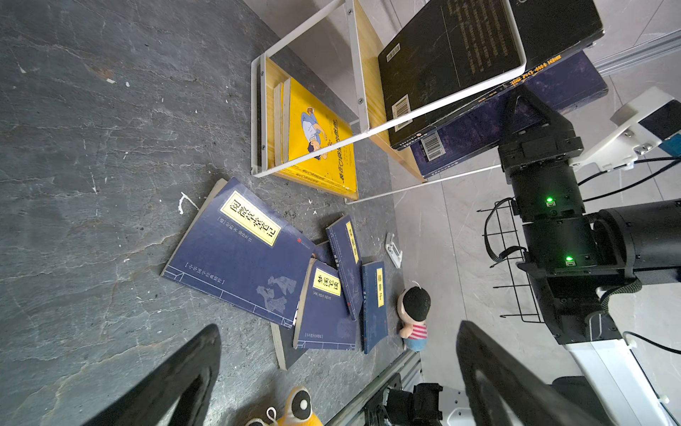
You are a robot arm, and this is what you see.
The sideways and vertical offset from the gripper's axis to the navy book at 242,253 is 13 cm to the left and 11 cm down.
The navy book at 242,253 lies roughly 26 cm from the fingertips.
